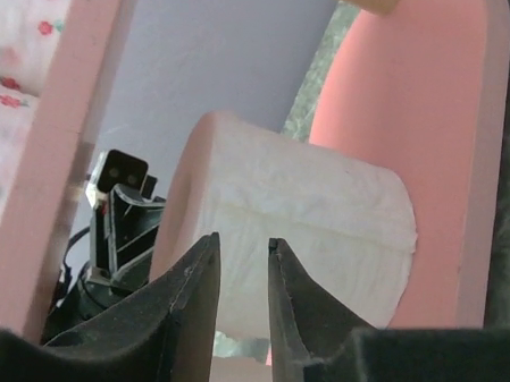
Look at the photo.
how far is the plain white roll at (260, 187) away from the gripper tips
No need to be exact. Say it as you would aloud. Two inches.
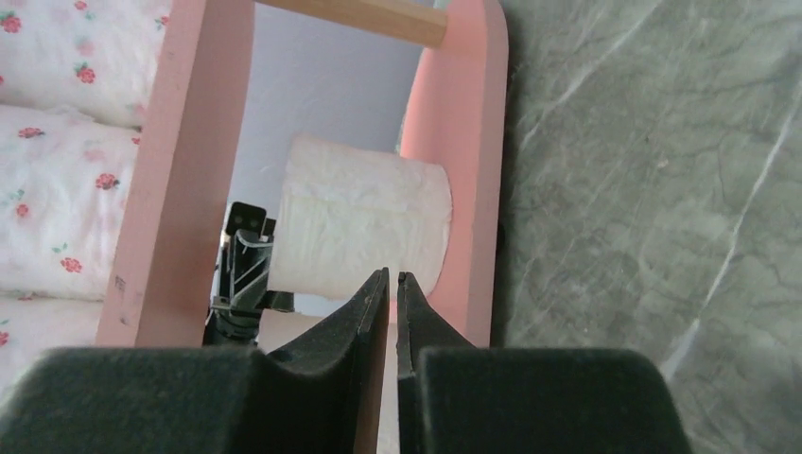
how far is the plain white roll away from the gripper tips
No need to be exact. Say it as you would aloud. Four inches.
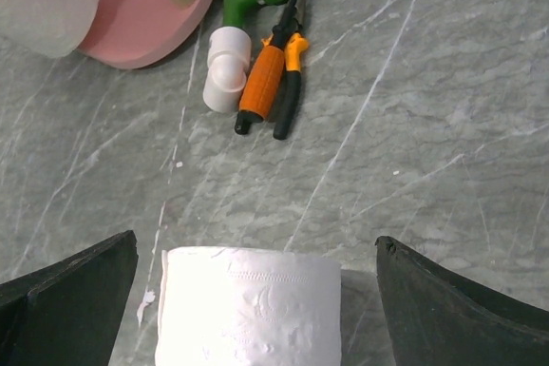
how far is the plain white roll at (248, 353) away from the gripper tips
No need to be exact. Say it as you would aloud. Three inches.
